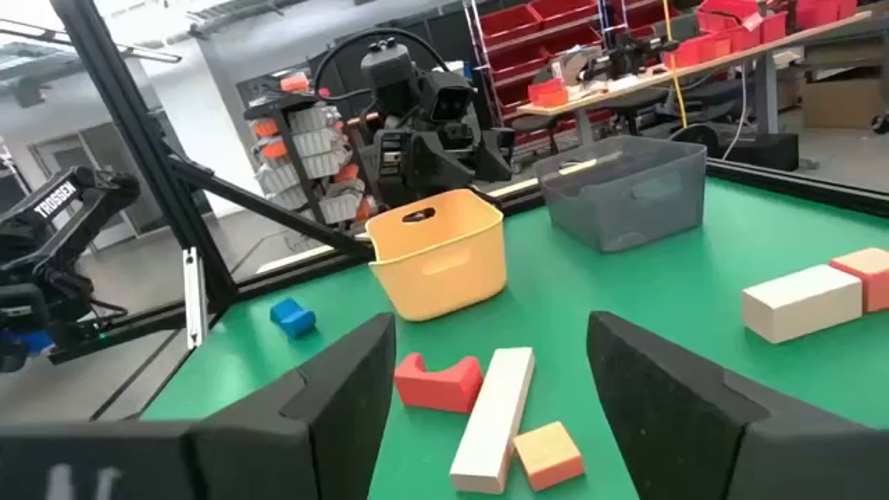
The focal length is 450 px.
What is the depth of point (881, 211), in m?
0.390
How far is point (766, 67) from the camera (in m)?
2.297
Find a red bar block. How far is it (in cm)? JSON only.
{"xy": [442, 389], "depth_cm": 32.1}
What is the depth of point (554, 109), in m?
2.093
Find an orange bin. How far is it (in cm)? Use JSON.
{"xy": [439, 263], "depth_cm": 42.3}
